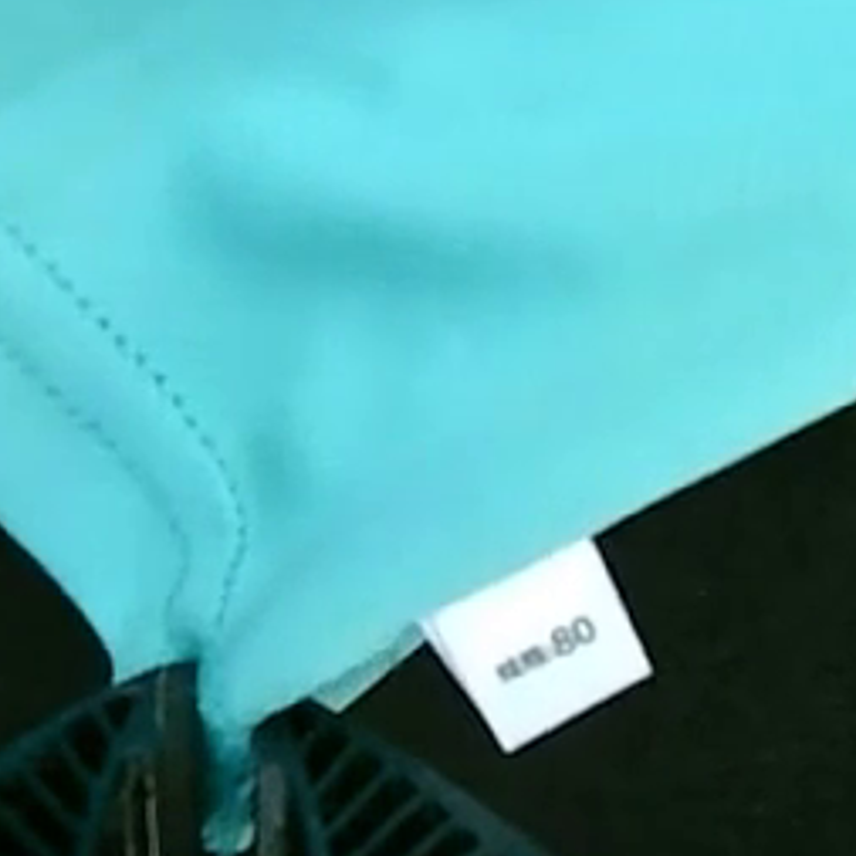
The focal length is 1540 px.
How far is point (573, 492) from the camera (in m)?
0.153
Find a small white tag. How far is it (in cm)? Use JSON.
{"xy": [536, 641], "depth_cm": 17.4}
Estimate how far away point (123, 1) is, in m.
0.131
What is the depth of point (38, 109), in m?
0.133
